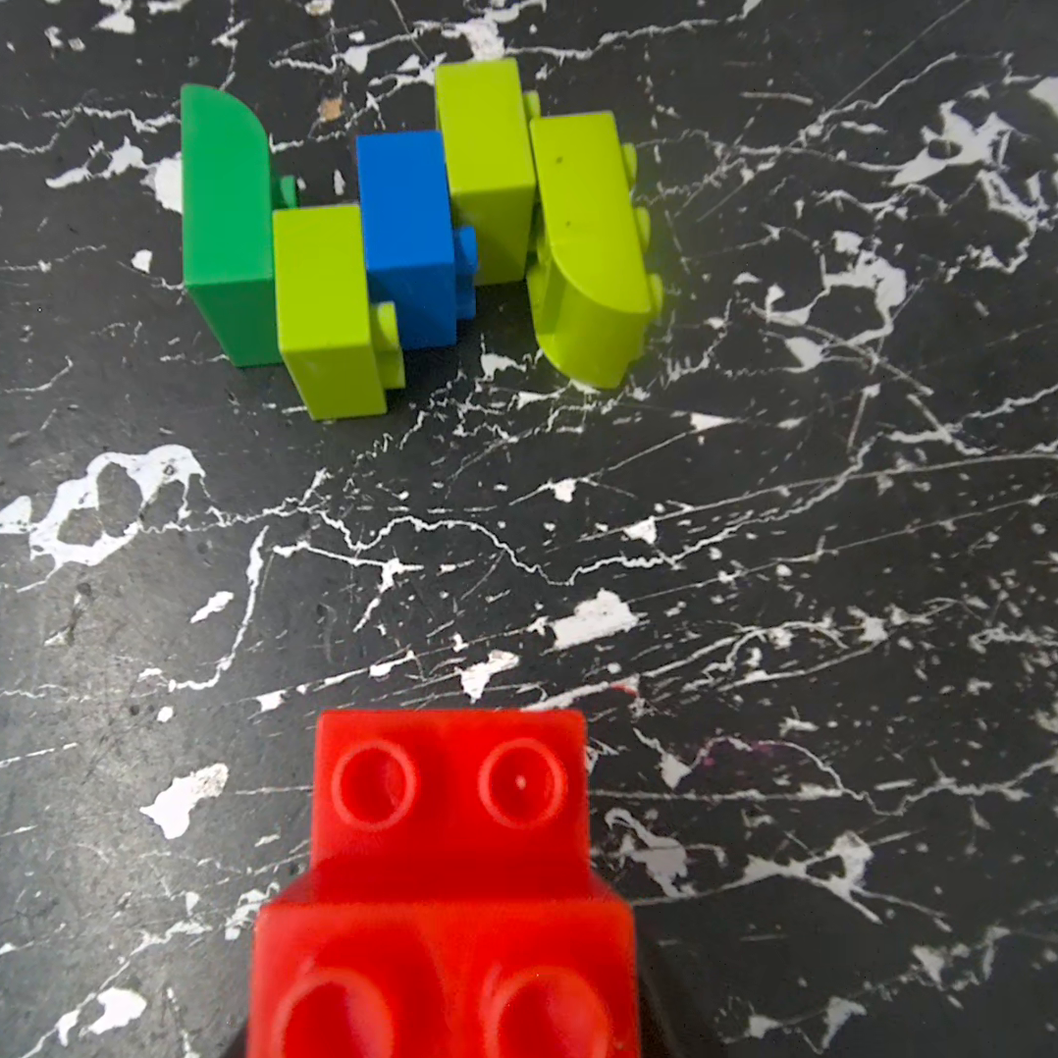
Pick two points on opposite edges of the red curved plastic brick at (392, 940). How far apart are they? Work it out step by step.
Physical size: about 3.3 cm
Endpoints: (255, 940), (633, 940)
Size in pixels = 633 - 255 = 378 px
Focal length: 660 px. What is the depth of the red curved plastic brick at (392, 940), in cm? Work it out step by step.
Distance from the camera = focal length * physical size / size in pixels = 660 * 3.3 / 378 = 5.8 cm
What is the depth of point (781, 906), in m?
0.146
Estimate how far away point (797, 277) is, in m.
0.178
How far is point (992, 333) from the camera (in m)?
0.175
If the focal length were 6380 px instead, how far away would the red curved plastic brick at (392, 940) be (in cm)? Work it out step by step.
Distance from the camera = focal length * physical size / size in pixels = 6380 * 3.3 / 378 = 55.7 cm
